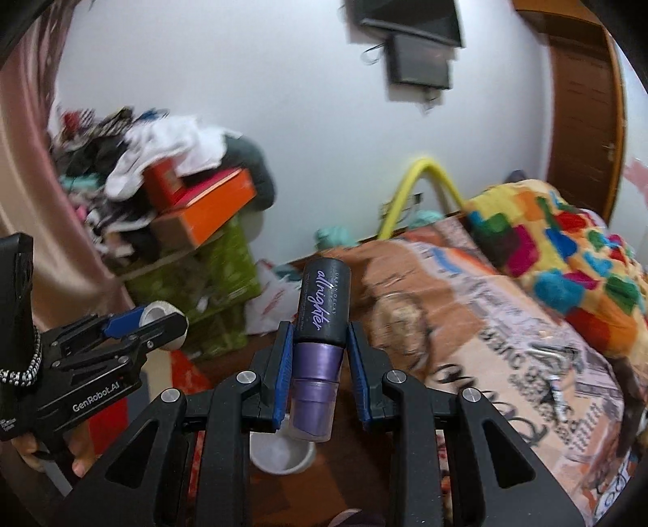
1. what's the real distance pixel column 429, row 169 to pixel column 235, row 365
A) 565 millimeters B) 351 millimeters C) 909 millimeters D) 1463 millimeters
D)
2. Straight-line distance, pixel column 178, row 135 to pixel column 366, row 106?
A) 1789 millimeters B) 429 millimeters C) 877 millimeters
C)
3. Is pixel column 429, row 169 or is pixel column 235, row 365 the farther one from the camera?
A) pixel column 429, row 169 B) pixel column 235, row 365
A)
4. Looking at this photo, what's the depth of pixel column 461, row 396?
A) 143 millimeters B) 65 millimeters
B)
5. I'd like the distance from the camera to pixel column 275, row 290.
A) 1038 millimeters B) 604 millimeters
A)
